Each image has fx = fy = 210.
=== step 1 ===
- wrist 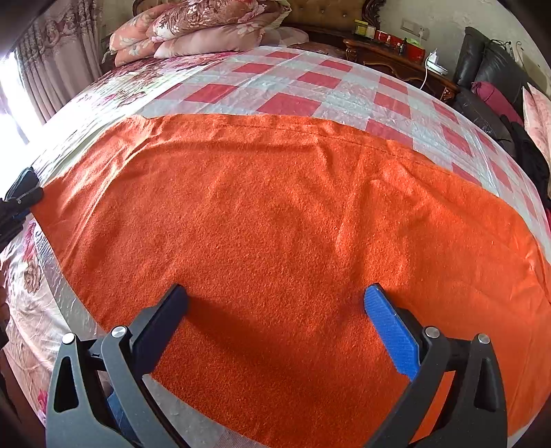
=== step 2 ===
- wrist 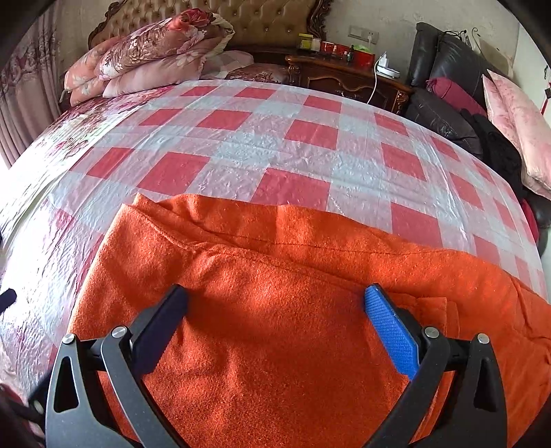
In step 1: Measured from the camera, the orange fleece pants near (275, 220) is 130 mm away.
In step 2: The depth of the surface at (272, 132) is 224 mm.
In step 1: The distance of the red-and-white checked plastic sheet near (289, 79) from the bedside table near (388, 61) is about 789 mm.
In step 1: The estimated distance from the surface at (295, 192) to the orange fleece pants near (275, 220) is 24 mm.
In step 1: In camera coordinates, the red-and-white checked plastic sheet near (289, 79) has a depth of 251 mm.
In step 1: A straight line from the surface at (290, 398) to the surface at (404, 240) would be 115 mm long.
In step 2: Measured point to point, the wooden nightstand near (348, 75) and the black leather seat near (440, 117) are 436 mm apart.
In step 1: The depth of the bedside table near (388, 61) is 615 mm.
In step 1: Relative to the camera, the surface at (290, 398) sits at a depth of 82 mm.
